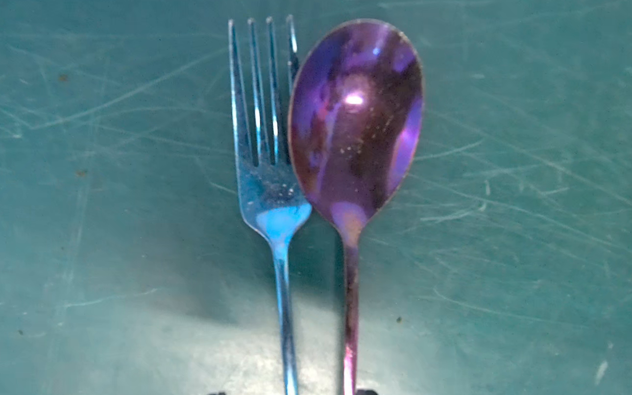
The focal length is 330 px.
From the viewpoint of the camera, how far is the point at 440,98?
114 mm

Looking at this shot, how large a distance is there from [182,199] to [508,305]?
12.3 cm

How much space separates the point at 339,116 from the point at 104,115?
7.5cm

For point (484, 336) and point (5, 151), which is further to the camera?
point (484, 336)

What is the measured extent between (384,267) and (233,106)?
0.239 feet

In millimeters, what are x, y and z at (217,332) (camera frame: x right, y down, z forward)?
(-35, 45, 114)

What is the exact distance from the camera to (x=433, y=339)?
0.408 feet

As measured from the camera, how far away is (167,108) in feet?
0.339

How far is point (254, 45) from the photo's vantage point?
0.342 ft

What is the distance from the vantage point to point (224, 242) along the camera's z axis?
0.361 ft

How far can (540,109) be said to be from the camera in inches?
4.63

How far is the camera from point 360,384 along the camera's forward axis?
123 millimetres

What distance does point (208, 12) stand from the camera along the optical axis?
102 millimetres

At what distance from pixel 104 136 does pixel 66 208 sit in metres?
0.026

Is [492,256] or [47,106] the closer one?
[47,106]

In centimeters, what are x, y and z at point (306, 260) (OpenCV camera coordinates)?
(-0.4, 2.1, 11.5)

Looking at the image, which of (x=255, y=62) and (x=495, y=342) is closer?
(x=255, y=62)

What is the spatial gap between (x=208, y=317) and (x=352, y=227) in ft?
0.192

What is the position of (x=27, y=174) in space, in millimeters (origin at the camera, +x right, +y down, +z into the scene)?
(-96, -7, 102)

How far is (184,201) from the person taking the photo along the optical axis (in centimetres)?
10.7

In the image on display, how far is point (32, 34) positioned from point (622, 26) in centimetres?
19.0
